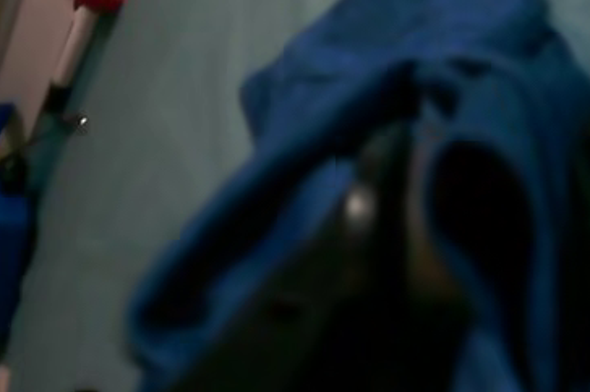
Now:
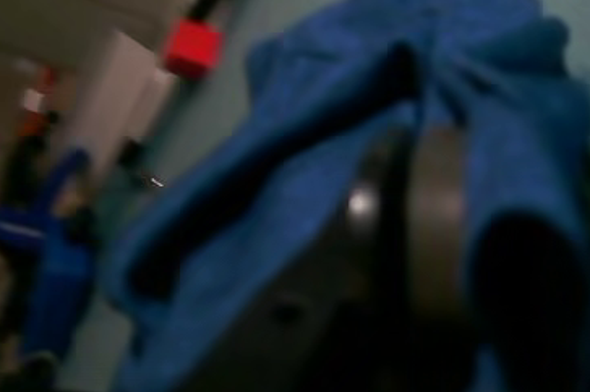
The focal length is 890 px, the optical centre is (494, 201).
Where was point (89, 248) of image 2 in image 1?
[30, 199]
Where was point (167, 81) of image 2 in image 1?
[82, 19]
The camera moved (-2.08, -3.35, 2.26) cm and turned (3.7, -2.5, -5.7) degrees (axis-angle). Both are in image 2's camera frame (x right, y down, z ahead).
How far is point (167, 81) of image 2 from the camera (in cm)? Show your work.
Same point in image 1: (82, 19)
Lens distortion: small
Without the rotation = (82, 19) rotated by (-3.7, 2.5, 5.7) degrees = (149, 44)
Disparity in y = 44 - 81 = -37 px
Pixels from centre = 44 - 201 = -157 px
Depth = (focal length · move down - pixels from centre · move ahead) / disparity = (890 · (-3.35) - (-157) · 2.26) / (-37) = (-2981.5 - (-354.82)) / (-37) = -2626.68 / (-37) = 71.0 cm
